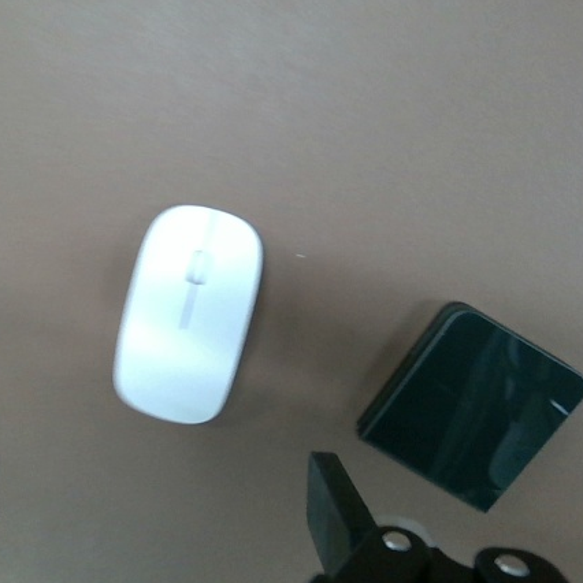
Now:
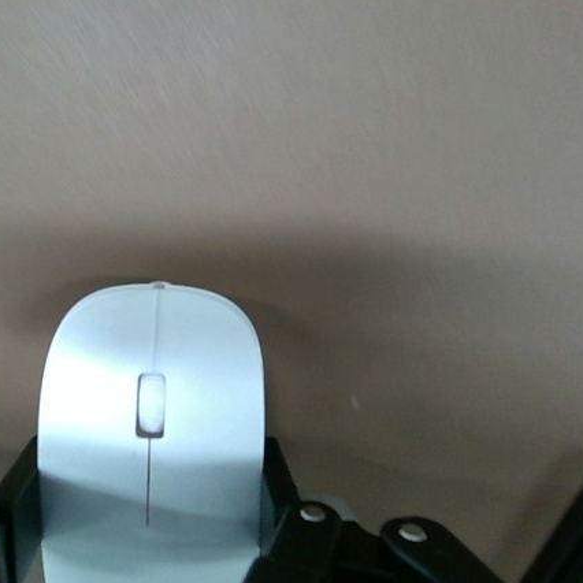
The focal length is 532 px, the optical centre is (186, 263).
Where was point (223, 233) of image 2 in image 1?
[234, 137]
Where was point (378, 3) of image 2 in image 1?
[334, 12]
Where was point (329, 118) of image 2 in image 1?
[301, 75]
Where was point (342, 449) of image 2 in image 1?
[291, 277]
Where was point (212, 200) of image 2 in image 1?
[230, 117]
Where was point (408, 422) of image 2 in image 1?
[332, 264]
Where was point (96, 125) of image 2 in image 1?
[169, 67]
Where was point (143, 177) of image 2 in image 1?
[192, 99]
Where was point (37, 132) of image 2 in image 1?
[136, 68]
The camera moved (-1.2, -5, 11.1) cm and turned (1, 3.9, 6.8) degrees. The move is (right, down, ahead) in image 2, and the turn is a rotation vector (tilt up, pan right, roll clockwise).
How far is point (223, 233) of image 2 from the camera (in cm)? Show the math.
In image 1: (234, 137)
Lens distortion: small
Without the rotation = (234, 137) rotated by (-1, -3.9, -6.8) degrees = (183, 144)
Parallax in y = 144 − 233 = -89 px
Pixels from centre = 144 − 263 = -119 px
Depth = (focal length × move down − pixels from centre × move ahead) ÷ parallax = (532 × (-5) − (-119) × 11.1) ÷ (-89) = (-2660 − (-1320.9)) ÷ (-89) = -1339.1 ÷ (-89) = 15.0 cm
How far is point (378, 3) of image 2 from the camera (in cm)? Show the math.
In image 1: (334, 12)
Lens distortion: small
Without the rotation = (334, 12) rotated by (-1, -3.9, -6.8) degrees = (265, 14)
Parallax in x = 265 − 378 = -113 px
Pixels from centre = 265 − 186 = 79 px
Depth = (focal length × move right − pixels from centre × move ahead) ÷ parallax = (532 × (-1.2) − 79 × 11.1) ÷ (-113) = (-638.4 − 876.9) ÷ (-113) = -1515.3 ÷ (-113) = 13.4 cm
